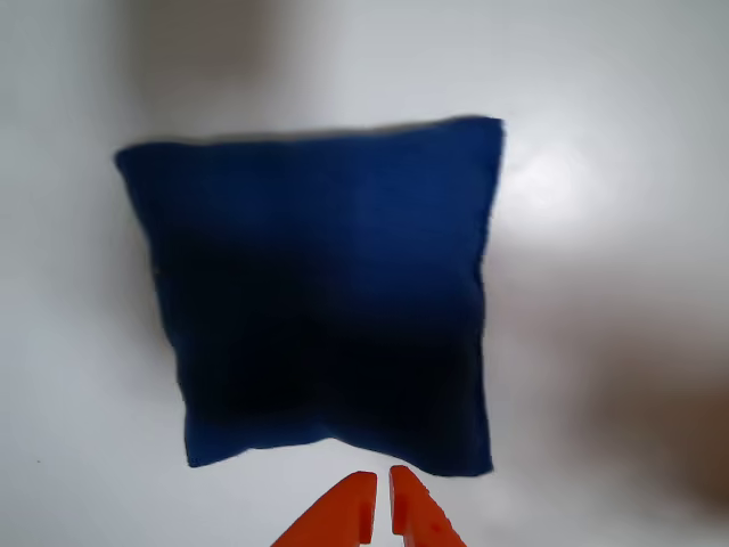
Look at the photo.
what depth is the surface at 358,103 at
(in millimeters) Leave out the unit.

111

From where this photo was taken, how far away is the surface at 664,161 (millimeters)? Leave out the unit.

112

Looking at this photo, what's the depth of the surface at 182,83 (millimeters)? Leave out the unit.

112

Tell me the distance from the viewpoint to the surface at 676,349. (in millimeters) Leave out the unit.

132

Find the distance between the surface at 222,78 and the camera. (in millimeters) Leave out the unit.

111

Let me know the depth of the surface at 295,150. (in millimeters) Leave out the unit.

111

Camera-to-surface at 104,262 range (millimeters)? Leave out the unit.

135

